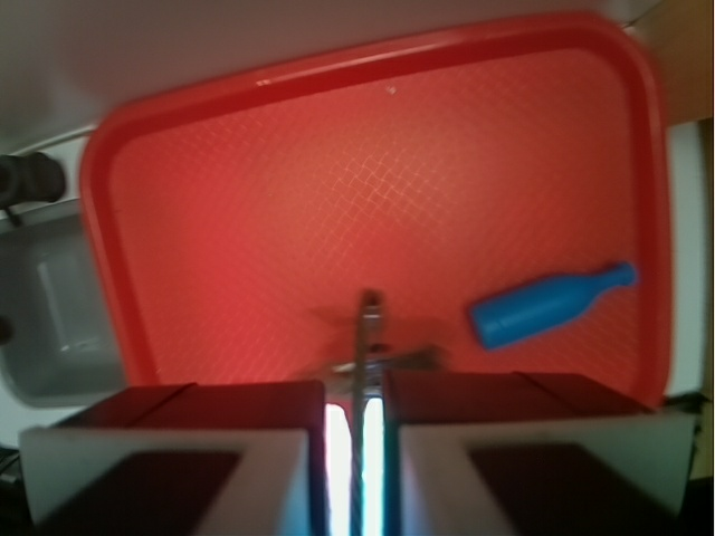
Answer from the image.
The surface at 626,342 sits 26.4 centimetres from the camera.
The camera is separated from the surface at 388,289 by 27.2 centimetres.
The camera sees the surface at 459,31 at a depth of 22.3 centimetres.
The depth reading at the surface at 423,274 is 26.8 centimetres.
